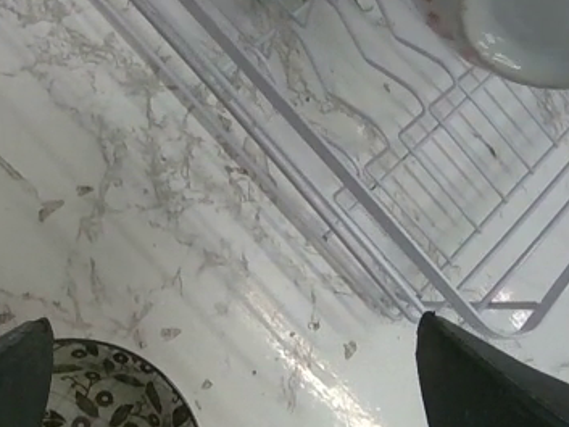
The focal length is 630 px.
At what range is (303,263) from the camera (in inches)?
14.50

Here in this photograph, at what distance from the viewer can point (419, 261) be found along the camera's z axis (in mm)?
268

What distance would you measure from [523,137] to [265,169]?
0.189 m

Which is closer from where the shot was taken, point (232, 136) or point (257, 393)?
point (257, 393)

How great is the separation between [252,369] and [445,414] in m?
0.223

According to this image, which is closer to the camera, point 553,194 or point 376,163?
point 376,163

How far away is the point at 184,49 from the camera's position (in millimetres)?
378

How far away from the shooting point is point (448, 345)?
0.128 meters

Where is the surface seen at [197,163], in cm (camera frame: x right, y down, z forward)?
(-5.0, -2.8, 36.3)

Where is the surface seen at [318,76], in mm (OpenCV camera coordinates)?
(21, -85, 405)

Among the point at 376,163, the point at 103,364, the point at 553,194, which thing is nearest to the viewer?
the point at 103,364

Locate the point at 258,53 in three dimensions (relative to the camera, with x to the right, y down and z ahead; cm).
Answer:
(-1.6, -9.8, 39.5)

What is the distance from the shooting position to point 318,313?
0.363 m

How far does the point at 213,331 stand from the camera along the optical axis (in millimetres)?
340

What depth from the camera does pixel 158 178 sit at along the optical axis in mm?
353

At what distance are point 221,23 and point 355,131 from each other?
0.346 ft

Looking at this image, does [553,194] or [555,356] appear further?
[553,194]

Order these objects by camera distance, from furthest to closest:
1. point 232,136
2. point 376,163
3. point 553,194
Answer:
point 553,194 → point 376,163 → point 232,136

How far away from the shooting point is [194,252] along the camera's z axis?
1.143 feet

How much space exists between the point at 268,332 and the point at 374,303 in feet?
0.226

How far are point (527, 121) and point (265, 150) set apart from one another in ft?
0.639

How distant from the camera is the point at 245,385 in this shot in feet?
1.109

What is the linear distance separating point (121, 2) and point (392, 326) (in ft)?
0.819
